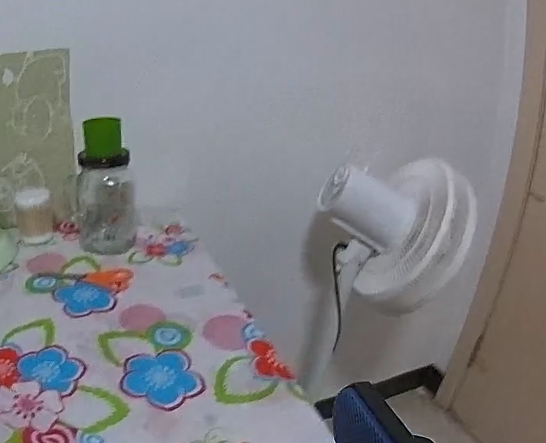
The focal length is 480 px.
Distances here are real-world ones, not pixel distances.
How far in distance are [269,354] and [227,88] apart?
0.47 meters

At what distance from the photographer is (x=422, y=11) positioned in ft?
2.90

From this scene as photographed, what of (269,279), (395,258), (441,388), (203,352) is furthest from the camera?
(441,388)

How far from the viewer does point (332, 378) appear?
122.6cm

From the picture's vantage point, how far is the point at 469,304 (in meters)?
1.32

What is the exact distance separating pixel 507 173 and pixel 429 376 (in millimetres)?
688

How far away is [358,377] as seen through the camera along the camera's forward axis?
127.8 centimetres

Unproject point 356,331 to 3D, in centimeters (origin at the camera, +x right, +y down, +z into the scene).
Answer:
(22.1, 27.1, 117.9)

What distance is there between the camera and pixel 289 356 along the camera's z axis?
3.600 ft

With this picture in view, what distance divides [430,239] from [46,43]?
66.1cm

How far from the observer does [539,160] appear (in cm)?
104.8

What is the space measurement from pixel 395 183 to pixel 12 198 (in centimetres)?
67.5

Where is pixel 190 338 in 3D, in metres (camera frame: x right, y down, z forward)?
(-0.085, 0.124, 0.488)

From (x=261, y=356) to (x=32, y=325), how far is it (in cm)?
25.5

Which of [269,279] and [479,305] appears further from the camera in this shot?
[479,305]

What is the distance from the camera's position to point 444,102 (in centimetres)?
100.1

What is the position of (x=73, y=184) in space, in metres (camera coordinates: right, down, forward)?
(-0.317, -0.063, 0.711)

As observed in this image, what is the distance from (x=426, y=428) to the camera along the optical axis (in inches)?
51.99

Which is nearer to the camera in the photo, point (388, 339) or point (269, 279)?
point (269, 279)

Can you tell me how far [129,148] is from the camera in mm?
732

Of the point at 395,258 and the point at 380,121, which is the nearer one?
the point at 395,258

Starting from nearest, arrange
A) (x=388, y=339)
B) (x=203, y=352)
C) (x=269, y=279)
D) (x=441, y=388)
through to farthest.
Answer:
(x=203, y=352)
(x=269, y=279)
(x=388, y=339)
(x=441, y=388)

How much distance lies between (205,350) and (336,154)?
0.55 meters
